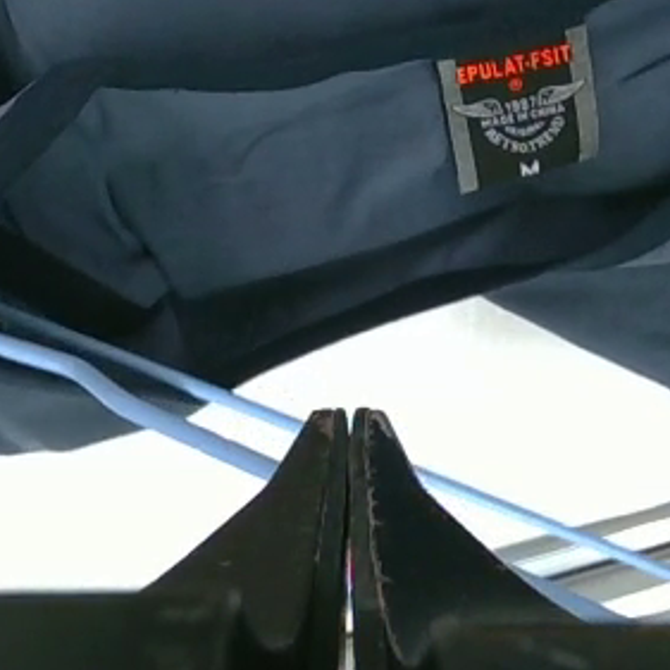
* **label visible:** 1
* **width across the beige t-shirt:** not in this picture
